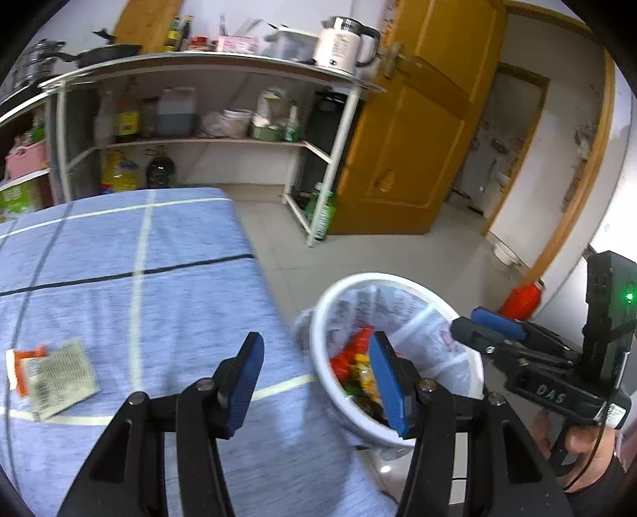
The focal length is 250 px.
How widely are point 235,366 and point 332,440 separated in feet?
0.375

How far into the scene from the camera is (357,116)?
875 mm

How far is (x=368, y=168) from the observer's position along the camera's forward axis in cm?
100.7

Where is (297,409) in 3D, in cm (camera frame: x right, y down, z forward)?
(-1.3, 10.2, 16.3)

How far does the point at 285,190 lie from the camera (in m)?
1.300

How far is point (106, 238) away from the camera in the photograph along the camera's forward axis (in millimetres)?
232

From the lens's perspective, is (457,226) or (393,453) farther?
(457,226)

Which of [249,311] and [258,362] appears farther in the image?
[249,311]

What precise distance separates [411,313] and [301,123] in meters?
1.024

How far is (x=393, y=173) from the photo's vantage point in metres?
1.076

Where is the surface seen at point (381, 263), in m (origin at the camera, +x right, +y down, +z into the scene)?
(0.316, -0.044, 1.134)

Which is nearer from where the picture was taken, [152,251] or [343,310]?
[152,251]

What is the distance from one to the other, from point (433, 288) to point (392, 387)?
116.2 centimetres

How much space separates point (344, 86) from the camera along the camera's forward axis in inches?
28.44

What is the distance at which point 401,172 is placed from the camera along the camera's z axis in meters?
1.090

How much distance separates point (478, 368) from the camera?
0.255 meters

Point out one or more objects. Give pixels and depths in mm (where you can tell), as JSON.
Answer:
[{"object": "red container", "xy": [522, 302], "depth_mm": 806}, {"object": "white bin", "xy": [382, 276], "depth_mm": 347}, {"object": "white kettle", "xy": [339, 44]}, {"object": "orange-white packet", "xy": [22, 366]}, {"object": "wooden door", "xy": [418, 139], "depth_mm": 987}, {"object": "metal shelf rack", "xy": [331, 159], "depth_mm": 840}]

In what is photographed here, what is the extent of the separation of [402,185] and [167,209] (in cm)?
114.4
